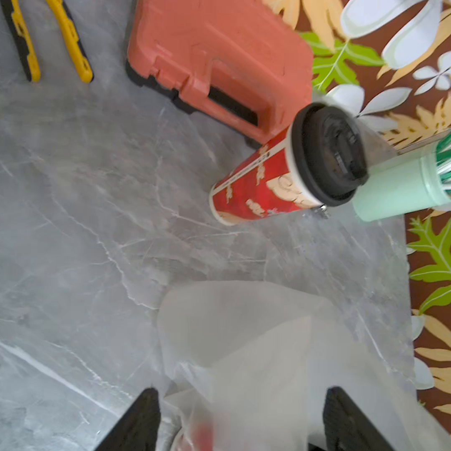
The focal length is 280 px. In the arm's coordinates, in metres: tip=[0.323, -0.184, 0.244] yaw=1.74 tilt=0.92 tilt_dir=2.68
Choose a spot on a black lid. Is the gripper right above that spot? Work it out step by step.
Black lid: at (325, 137)
Going straight down, the gripper lands at: (96, 347)
Gap right in the image: about 0.117 m
Gap up in the image: about 0.163 m
Image right, in the arm's axes = (cos(yaw), sin(yaw)) = (cos(1.74), sin(1.74)) = (-0.168, 0.986)
Image up, in the arm's axes = (-sin(yaw), cos(yaw)) = (-0.986, -0.168)
Move = gap right * image right + gap up * image up = 0.117 * (-0.168, 0.986) + 0.163 * (-0.986, -0.168) = (-0.180, 0.088) m
Goal = tip + move = (0.323, -0.184) + (-0.180, 0.088) = (0.143, -0.096) m
Distance to move = sqrt((-0.180)^2 + 0.088^2) = 0.200 m
Lined up (within 0.02 m)? 0.200 >= 0.02, so no
